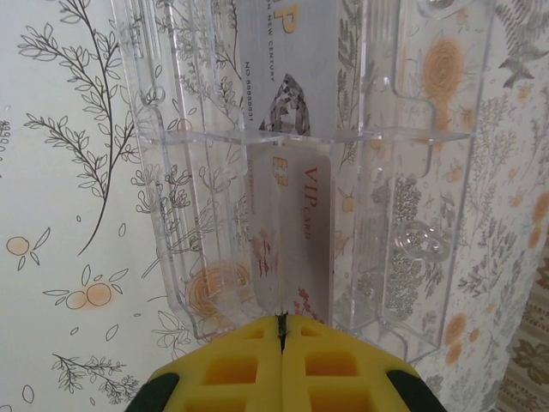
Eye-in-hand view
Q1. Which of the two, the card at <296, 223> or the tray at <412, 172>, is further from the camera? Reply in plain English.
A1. Of the card at <296, 223> and the tray at <412, 172>, the one sitting further away is the tray.

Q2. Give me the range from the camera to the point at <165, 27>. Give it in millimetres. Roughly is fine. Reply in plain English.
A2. From the viewpoint of this photo, the point at <165, 27> is 147 mm away.

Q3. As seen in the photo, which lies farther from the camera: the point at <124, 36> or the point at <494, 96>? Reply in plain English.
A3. Of the point at <124, 36> and the point at <494, 96>, the more remote from the camera is the point at <494, 96>.

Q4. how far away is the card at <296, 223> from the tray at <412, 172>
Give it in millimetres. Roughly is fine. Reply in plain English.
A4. The card at <296, 223> lies at a distance from the tray at <412, 172> of about 156 mm.

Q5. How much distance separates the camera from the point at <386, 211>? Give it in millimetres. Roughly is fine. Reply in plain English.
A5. Looking through the camera, the point at <386, 211> is about 257 mm away.

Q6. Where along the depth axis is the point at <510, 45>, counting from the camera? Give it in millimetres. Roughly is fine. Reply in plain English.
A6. From the viewpoint of this photo, the point at <510, 45> is 276 mm away.

